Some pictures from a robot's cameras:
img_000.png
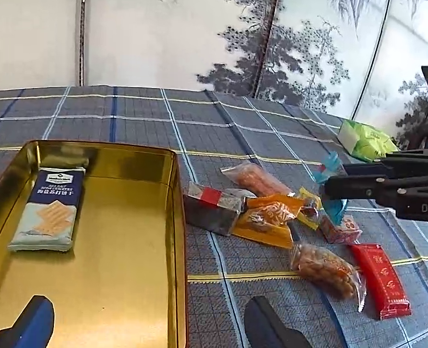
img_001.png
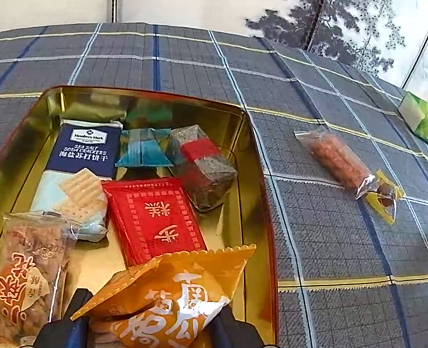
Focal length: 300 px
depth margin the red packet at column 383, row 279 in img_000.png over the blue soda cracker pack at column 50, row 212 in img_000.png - 4.5 centimetres
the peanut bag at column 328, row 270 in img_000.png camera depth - 28.1 centimetres
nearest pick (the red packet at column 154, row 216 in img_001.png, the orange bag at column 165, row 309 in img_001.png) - the orange bag
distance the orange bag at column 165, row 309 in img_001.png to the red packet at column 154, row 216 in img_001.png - 11.3 centimetres
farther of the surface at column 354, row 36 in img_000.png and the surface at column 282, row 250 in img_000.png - the surface at column 354, row 36 in img_000.png
